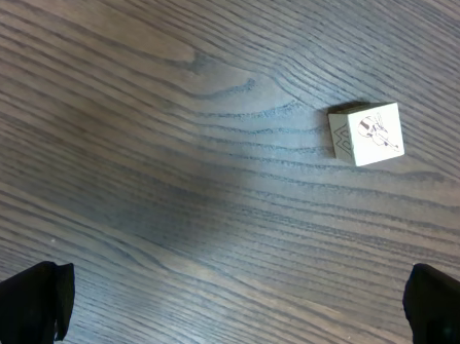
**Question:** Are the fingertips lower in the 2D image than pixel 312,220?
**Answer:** Yes.

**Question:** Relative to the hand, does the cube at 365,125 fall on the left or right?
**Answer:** The cube at 365,125 lies to the gripper's right.

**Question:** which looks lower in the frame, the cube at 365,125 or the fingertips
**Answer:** In the frame, the fingertips appear lower than the cube at 365,125.

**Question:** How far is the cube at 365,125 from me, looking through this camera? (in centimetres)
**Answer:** Looking through the camera, the cube at 365,125 is about 18.7cm away.

